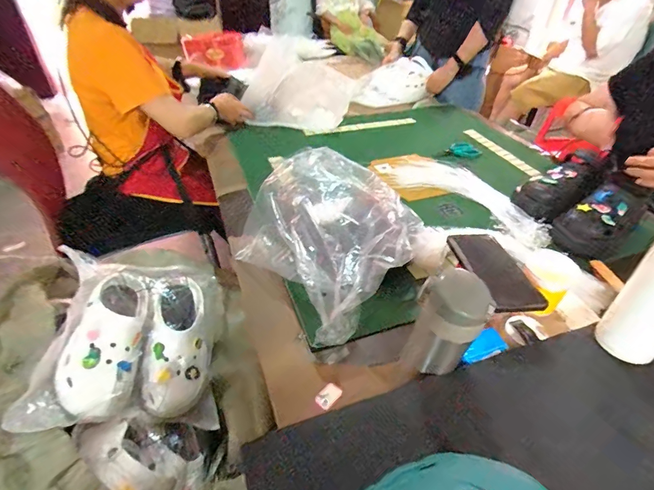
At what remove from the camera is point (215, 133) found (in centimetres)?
110.8

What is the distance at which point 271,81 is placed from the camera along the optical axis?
116.1 cm

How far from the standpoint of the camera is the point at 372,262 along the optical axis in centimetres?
57.4

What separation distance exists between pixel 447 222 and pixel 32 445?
2.640 feet

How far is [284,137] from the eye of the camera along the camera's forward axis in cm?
111.5

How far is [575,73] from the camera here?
2075 mm

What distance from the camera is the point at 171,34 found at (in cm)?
228.9

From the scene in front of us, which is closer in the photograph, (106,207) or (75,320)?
(75,320)

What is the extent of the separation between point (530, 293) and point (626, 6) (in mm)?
2313

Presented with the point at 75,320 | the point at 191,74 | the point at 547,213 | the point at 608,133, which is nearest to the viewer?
the point at 75,320

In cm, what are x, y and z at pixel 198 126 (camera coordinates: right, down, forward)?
(-36.3, -33.5, 104.8)

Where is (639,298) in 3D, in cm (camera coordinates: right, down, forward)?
(34.3, 5.9, 40.7)

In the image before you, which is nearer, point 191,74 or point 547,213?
point 547,213

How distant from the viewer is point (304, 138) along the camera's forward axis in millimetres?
1122

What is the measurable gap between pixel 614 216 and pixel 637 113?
42.5 cm

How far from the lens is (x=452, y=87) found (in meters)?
1.455

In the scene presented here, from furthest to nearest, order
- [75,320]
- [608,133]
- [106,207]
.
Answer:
1. [106,207]
2. [608,133]
3. [75,320]

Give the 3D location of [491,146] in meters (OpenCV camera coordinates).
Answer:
(0.504, -0.304, 1.139)

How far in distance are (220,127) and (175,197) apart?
25.0cm

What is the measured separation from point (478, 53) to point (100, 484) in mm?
1615

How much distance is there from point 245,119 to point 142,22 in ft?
4.605

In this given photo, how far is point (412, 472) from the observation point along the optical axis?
0.294 meters

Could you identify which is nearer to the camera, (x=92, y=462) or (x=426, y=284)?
(x=426, y=284)
